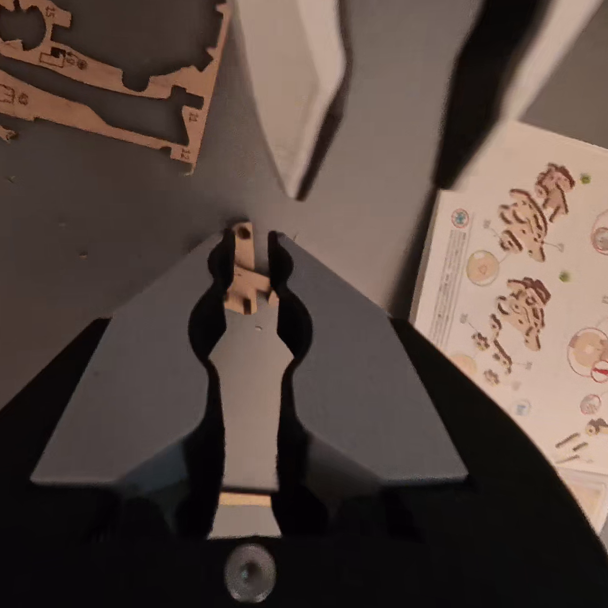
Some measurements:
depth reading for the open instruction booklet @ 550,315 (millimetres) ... 202
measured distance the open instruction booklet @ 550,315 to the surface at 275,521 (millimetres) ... 156
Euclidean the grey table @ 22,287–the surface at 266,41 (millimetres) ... 144
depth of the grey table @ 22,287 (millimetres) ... 158
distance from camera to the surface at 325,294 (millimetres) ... 105
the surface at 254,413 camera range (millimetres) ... 195
